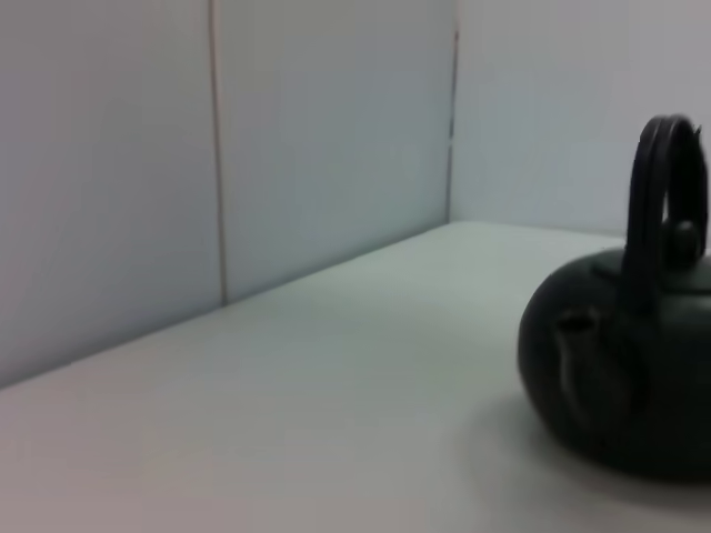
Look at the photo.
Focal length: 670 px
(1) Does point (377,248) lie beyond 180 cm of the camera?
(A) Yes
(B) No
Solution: B
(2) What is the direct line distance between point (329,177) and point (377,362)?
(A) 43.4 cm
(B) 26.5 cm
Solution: B
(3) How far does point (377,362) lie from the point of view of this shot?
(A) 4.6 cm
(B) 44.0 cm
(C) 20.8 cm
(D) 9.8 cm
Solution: B
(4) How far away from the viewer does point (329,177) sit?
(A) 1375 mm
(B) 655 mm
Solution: B
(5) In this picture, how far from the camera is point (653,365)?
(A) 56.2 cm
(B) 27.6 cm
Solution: B
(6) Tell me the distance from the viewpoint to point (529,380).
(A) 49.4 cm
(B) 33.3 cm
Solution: B
